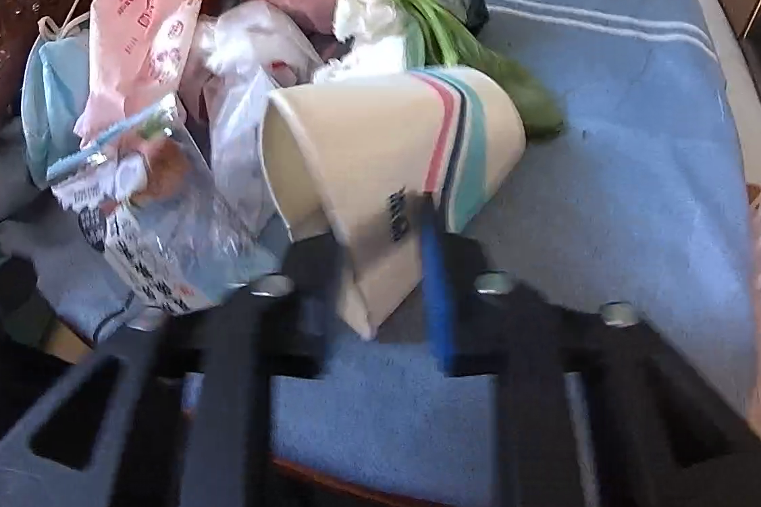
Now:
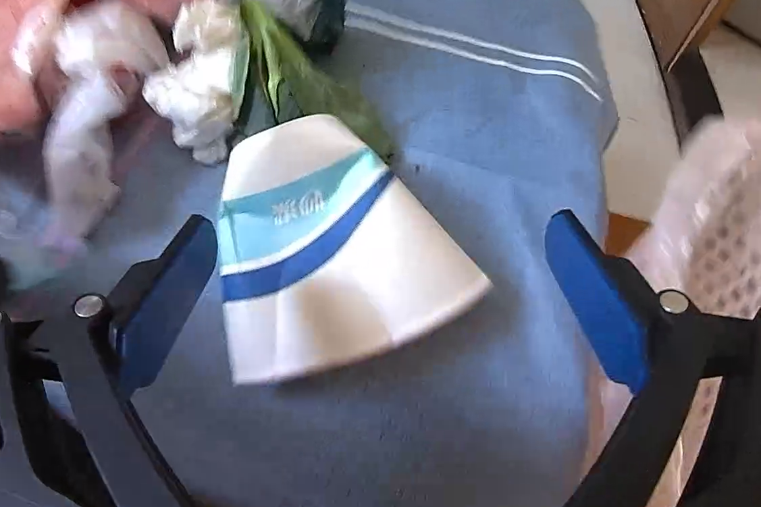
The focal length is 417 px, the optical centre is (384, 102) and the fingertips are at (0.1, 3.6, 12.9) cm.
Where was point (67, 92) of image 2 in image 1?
[218, 94]
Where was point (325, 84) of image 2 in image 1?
[498, 60]
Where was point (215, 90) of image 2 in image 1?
[394, 75]
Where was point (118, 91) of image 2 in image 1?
[278, 87]
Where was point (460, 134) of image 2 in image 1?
[612, 100]
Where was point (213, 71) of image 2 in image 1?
[382, 59]
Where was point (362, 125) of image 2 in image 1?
[533, 98]
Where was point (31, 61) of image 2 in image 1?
[177, 66]
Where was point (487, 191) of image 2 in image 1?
[648, 149]
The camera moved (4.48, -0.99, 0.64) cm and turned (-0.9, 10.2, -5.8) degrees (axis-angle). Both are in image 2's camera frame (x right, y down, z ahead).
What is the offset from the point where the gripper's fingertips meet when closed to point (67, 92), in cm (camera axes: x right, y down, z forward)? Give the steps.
In image 1: (218, 94)
Lens distortion: too large to triangulate
Depth ≈ 14.7 cm
Right of the camera ≈ -14.3 cm
Down from the camera ≈ -0.4 cm
Offset = (right, down, depth) - fingertips = (-14.3, -0.4, 14.7) - (0.1, 3.6, 12.9) = (-14.4, -4.0, 1.8) cm
Between the fingers? no
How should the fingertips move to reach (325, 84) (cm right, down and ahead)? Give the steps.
In image 1: (498, 60)
Lens distortion: small
Without the rotation = (498, 60) rotated by (0.9, -10.2, 5.8) degrees = (425, 63)
Shift in x = 425 - 325 = 100 px
Pixels from centre = 425 - 384 = 41 px
Depth = (focal length × move right - pixels from centre × move ahead) / shift = (417 × 4.48 - 41 × 0.64) / 100 = (1868.16 - 26.24) / 100 = 1841.92 / 100 = 18.4 cm
Right of the camera = (x - centre x) × depth / focal length = (325 - 384) × 18.4 / 417 = -2.6 cm
Down from the camera = (y - centre y) × depth / focal length = (84 - 102) × 18.4 / 417 = -0.8 cm
Offset = (right, down, depth) - fingertips = (-2.6, -0.8, 18.4) - (0.1, 3.6, 12.9) = (-2.7, -4.4, 5.5) cm
Between the fingers? no
